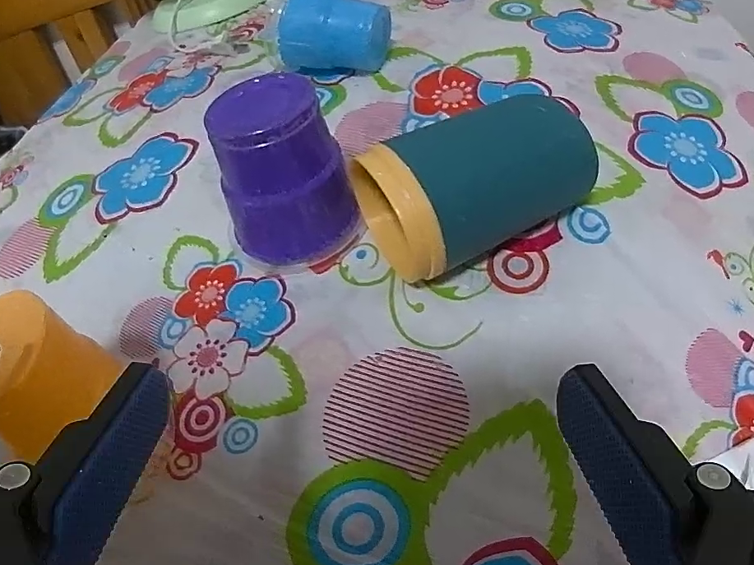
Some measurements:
The span of the purple cup from edge to edge is 0.06 metres.
The span of the purple cup along its longest direction is 0.09 metres.
The distance between the lens and the purple cup is 0.22 metres.
